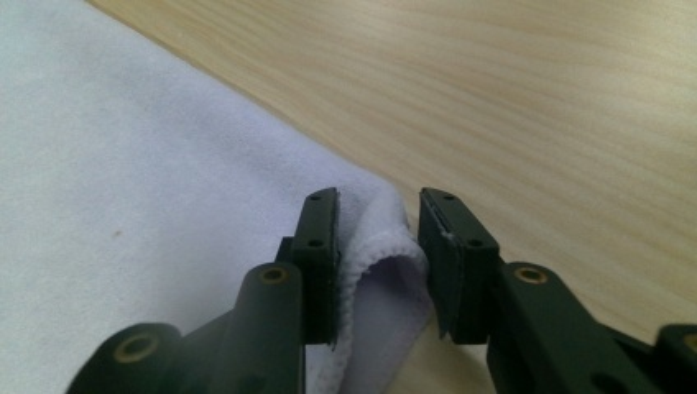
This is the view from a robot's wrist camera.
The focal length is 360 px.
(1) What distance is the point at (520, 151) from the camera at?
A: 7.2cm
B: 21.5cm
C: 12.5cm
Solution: C
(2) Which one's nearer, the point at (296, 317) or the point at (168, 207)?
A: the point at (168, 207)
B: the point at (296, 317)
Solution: B
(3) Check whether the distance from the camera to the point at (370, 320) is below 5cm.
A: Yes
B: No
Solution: B
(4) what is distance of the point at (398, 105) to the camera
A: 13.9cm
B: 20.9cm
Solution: A
